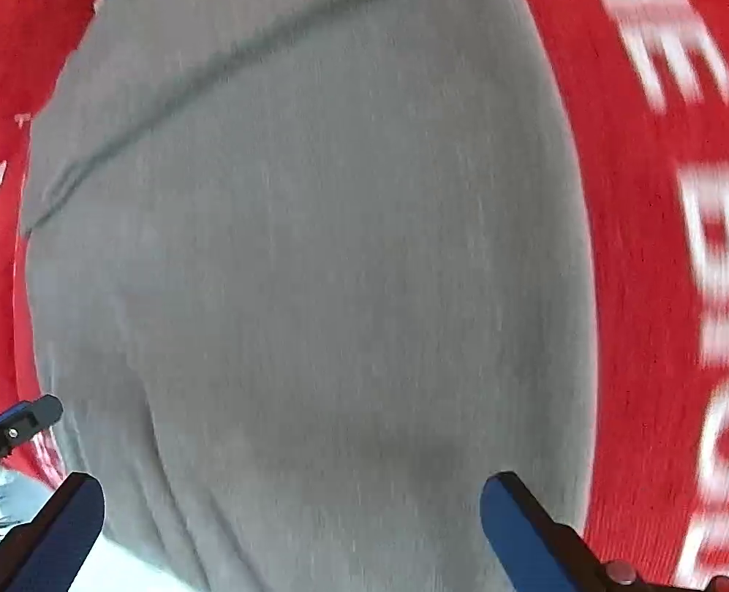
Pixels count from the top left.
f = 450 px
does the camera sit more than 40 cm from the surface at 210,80 nope
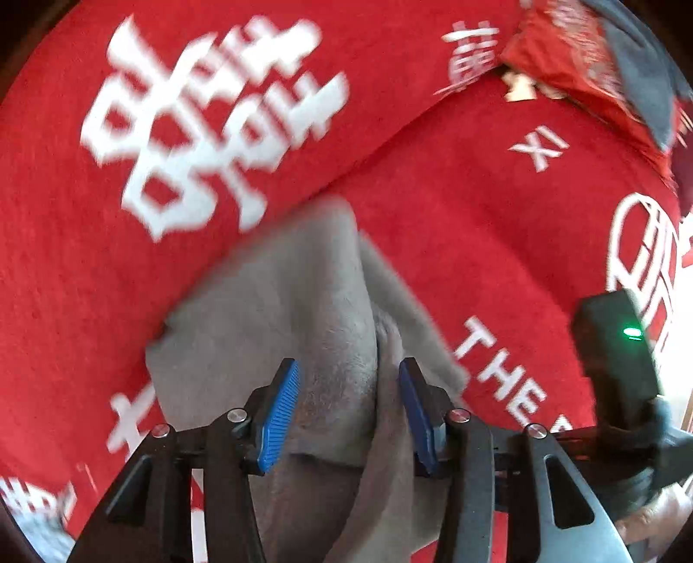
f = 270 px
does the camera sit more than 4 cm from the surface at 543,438 yep
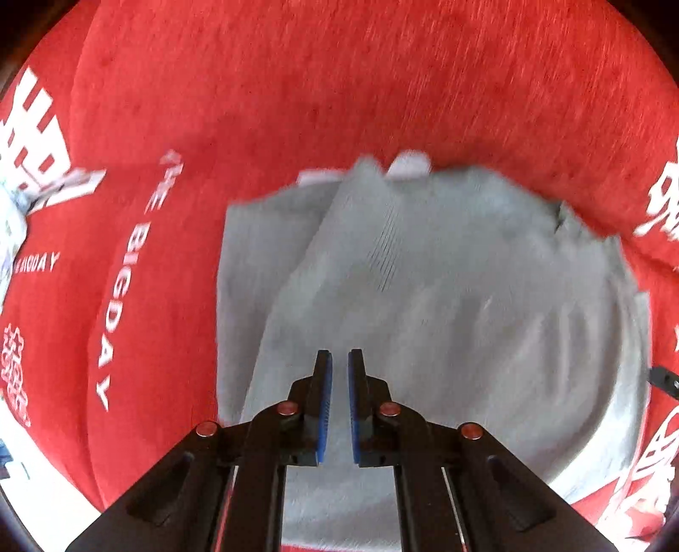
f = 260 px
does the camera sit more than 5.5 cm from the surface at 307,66 yep
